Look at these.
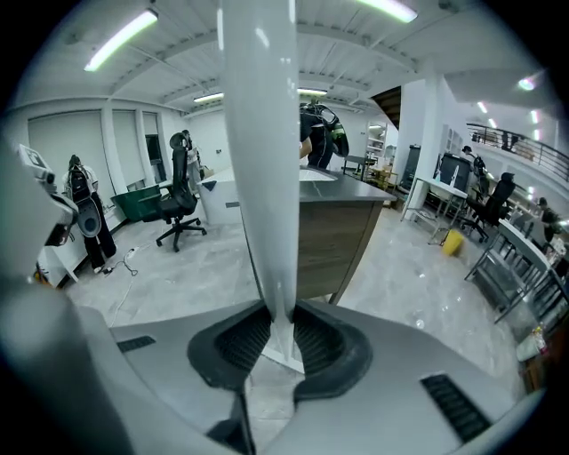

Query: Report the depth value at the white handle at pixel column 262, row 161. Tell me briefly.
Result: 0.06 m, roughly.
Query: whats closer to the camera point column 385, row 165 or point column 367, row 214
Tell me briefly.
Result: Looks like point column 367, row 214.
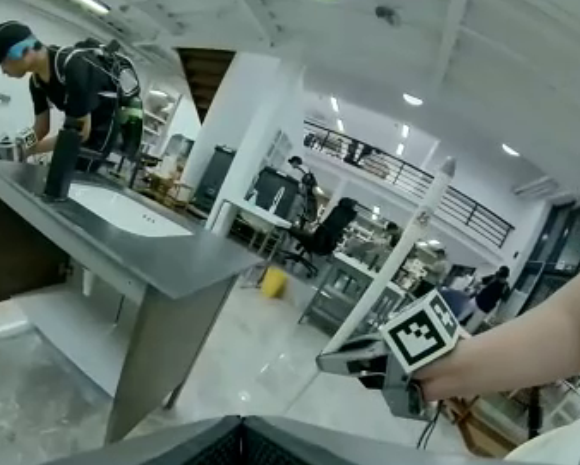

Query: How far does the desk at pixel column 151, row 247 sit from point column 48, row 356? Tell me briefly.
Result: Just about 0.88 m.
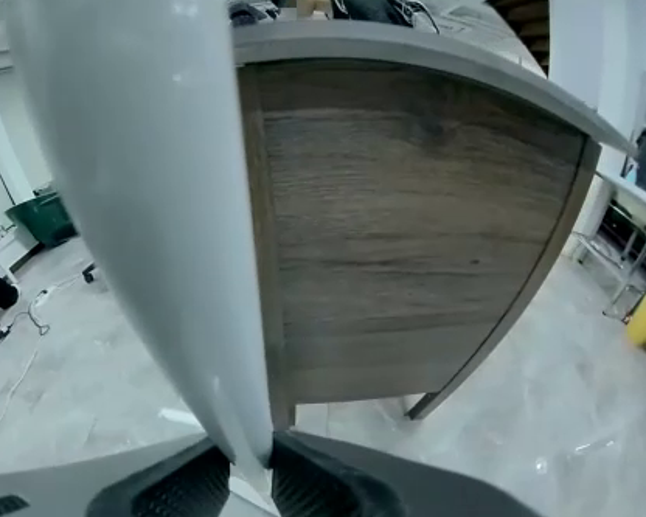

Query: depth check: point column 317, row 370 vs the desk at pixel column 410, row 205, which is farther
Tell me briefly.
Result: That's point column 317, row 370.
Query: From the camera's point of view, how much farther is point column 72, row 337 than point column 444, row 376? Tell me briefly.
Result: Point column 72, row 337 is farther by 0.29 m.
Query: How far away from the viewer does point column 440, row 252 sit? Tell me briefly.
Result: The camera is 0.24 m from point column 440, row 252.
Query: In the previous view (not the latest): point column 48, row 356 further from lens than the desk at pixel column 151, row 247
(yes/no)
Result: Yes
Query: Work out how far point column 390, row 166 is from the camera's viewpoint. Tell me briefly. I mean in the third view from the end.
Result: It's roughly 2.27 m from the lens.
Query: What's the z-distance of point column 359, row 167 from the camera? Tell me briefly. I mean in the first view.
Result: 3.21 m or so.
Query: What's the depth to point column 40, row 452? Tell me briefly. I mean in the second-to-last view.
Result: Approximately 0.37 m.
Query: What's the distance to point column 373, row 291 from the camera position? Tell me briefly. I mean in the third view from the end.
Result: 0.86 m from the camera.
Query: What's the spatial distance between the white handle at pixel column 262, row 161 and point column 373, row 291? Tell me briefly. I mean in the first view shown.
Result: Around 1.16 m.
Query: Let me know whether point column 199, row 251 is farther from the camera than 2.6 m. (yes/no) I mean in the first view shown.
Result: No
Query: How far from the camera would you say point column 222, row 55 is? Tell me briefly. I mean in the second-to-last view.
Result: Somewhere near 3.50 m.
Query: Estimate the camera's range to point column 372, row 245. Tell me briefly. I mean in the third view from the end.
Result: 1.31 m, roughly.
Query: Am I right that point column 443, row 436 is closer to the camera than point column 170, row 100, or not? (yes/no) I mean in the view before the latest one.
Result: Yes
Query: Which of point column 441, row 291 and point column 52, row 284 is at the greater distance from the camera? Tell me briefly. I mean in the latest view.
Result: Probably point column 52, row 284.
